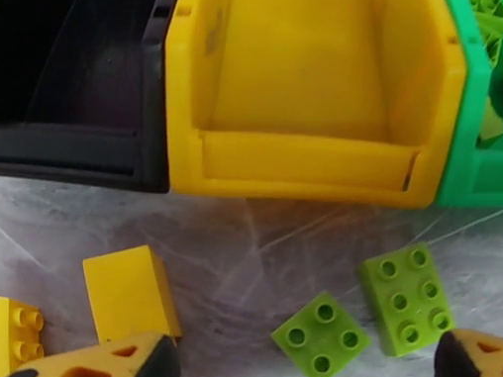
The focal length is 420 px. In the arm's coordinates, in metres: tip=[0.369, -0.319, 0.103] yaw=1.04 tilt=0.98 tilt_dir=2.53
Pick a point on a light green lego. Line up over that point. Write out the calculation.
Light green lego: at (401, 285)
Going straight down, the gripper lands at: (289, 352)
Error right in the picture ≈ 0.051 m
Error up in the picture ≈ 0.029 m
Picture right, in the arm's axes = (cos(yaw), sin(yaw)) = (cos(1.04), sin(1.04)) = (0.506, 0.862)
Picture up, in the arm's axes = (-sin(yaw), cos(yaw)) = (-0.862, 0.506)
Move = error right × picture right + error up × picture up = 0.051 × (0.506, 0.862) + 0.029 × (-0.862, 0.506) = (0.001, 0.059) m
Target = tip + move = (0.369, -0.319) + (0.001, 0.059) = (0.370, -0.260) m
Distance to move = √(0.001² + 0.059²) = 0.059 m
Already lined up (within 0.02 m)? 0.059 ≥ 0.02, so no
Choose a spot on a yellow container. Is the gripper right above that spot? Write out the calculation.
Yellow container: at (316, 68)
Going straight down, the gripper lands at: (289, 352)
Error right in the picture ≈ 0.015 m
Error up in the picture ≈ 0.158 m
Picture right, in the arm's axes = (cos(yaw), sin(yaw)) = (cos(1.04), sin(1.04)) = (0.506, 0.862)
Picture up, in the arm's axes = (-sin(yaw), cos(yaw)) = (-0.862, 0.506)
Move = error right × picture right + error up × picture up = 0.015 × (0.506, 0.862) + 0.158 × (-0.862, 0.506) = (-0.129, 0.093) m
Target = tip + move = (0.369, -0.319) + (-0.129, 0.093) = (0.240, -0.226) m
Distance to move = √((-0.129)² + 0.093²) = 0.159 m
Lined up (within 0.02 m)? 0.159 ≥ 0.02, so no
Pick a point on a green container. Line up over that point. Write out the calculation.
Green container: at (500, 174)
Going straight down, the gripper lands at: (289, 352)
Error right in the picture ≈ 0.098 m
Error up in the picture ≈ 0.075 m
Picture right, in the arm's axes = (cos(yaw), sin(yaw)) = (cos(1.04), sin(1.04)) = (0.506, 0.862)
Picture up, in the arm's axes = (-sin(yaw), cos(yaw)) = (-0.862, 0.506)
Move = error right × picture right + error up × picture up = 0.098 × (0.506, 0.862) + 0.075 × (-0.862, 0.506) = (-0.015, 0.122) m
Target = tip + move = (0.369, -0.319) + (-0.015, 0.122) = (0.354, -0.197) m
Distance to move = √((-0.015)² + 0.122²) = 0.123 m
Already lined up (within 0.02 m)? 0.123 ≥ 0.02, so no
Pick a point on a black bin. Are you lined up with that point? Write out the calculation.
Black bin: at (57, 53)
Going straight down, the gripper lands at: (289, 352)
Error right in the picture ≈ -0.156 m
Error up in the picture ≈ 0.163 m
Picture right, in the arm's axes = (cos(yaw), sin(yaw)) = (cos(1.04), sin(1.04)) = (0.506, 0.862)
Picture up, in the arm's axes = (-sin(yaw), cos(yaw)) = (-0.862, 0.506)
Move = error right × picture right + error up × picture up = -0.156 × (0.506, 0.862) + 0.163 × (-0.862, 0.506) = (-0.219, -0.052) m
Target = tip + move = (0.369, -0.319) + (-0.219, -0.052) = (0.150, -0.371) m
Distance to move = √((-0.219)² + (-0.052)²) = 0.225 m
Lined up (within 0.02 m)? 0.225 ≥ 0.02, so no
